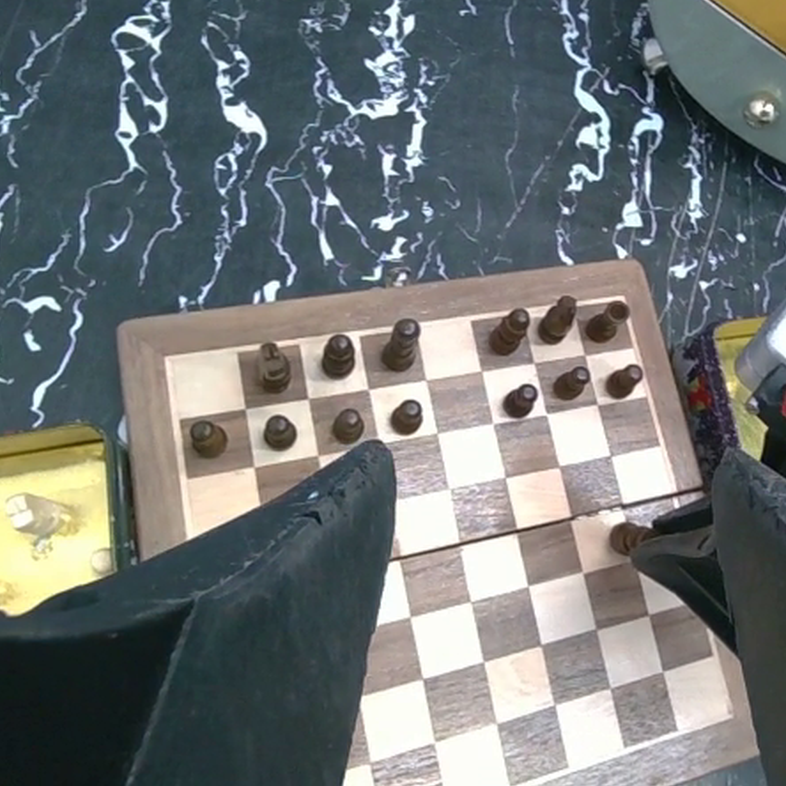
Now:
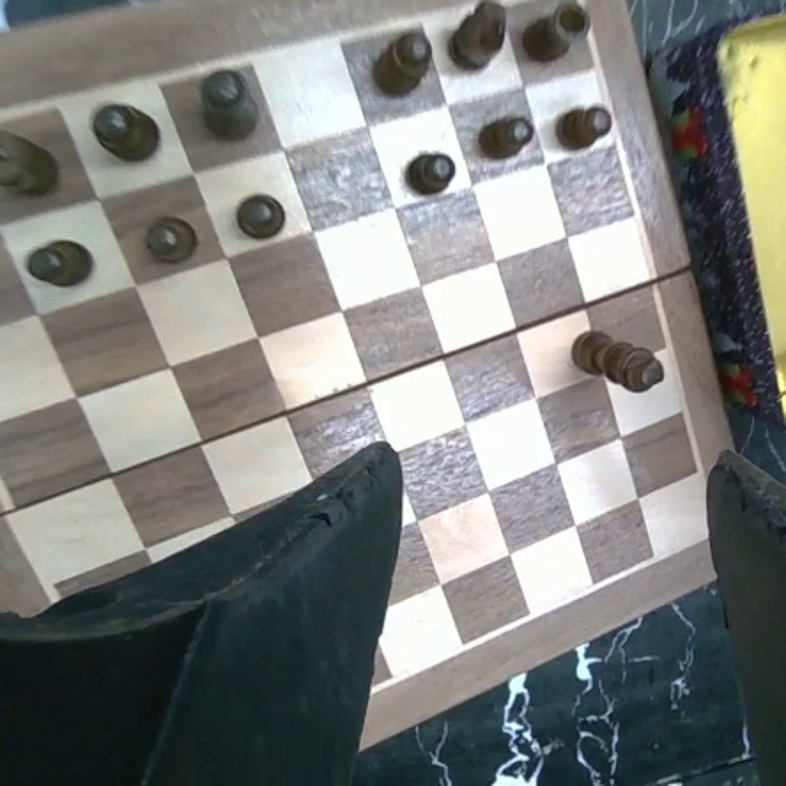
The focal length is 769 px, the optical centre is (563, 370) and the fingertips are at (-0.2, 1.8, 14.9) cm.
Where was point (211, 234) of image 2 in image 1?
[373, 428]
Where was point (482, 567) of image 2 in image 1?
[531, 713]
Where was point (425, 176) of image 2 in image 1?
[518, 399]
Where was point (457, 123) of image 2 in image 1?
[540, 374]
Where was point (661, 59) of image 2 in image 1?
[679, 348]
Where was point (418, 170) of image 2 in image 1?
[513, 398]
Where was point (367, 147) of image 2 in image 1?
[479, 384]
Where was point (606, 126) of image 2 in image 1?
[639, 378]
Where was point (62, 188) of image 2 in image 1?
[289, 390]
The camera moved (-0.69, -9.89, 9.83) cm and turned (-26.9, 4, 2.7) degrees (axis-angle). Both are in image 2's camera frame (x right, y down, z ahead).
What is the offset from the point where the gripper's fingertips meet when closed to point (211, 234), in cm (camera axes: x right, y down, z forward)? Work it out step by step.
In image 1: (373, 428)
Lens distortion: small
Without the rotation = (373, 428) rotated by (26.9, -4, -2.7) degrees = (291, 59)
Parallax in y = 59 - 234 = -175 px
Pixels from centre = 59 - 370 = -311 px
Depth = (focal length × move down - pixels from centre × move ahead) / parallax = (769 × (-9.89) - (-311) × 9.83) / (-175) = (-7605.41 - (-3057.13)) / (-175) = -4548.28 / (-175) = 26.0 cm
Right of the camera = (x - centre x) × depth / focal length = (211 - 563) × 26.0 / 769 = -11.9 cm
Down from the camera = (y - centre y) × depth / focal length = (234 - 370) × 26.0 / 769 = -4.6 cm
Offset = (right, down, depth) - fingertips = (-11.9, -4.6, 26.0) - (-0.2, 1.8, 14.9) = (-11.7, -6.4, 11.1) cm
Between the fingers? no
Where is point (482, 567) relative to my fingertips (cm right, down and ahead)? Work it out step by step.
In image 1: (531, 713)
Lens distortion: small
Without the rotation = (531, 713) rotated by (26.9, -4, -2.7) degrees = (488, 334)
Parallax in y = 334 - 567 = -233 px
Pixels from centre = 334 - 370 = -36 px
Depth = (focal length × move down - pixels from centre × move ahead) / parallax = (769 × (-9.89) - (-36) × 9.83) / (-233) = (-7605.41 - (-353.88)) / (-233) = -7251.53 / (-233) = 31.1 cm
Right of the camera = (x - centre x) × depth / focal length = (482 - 563) × 31.1 / 769 = -3.3 cm
Down from the camera = (y - centre y) × depth / focal length = (567 - 370) × 31.1 / 769 = 8.0 cm
Offset = (right, down, depth) - fingertips = (-3.3, 8.0, 31.1) - (-0.2, 1.8, 14.9) = (-3.1, 6.2, 16.2) cm
Between the fingers? no
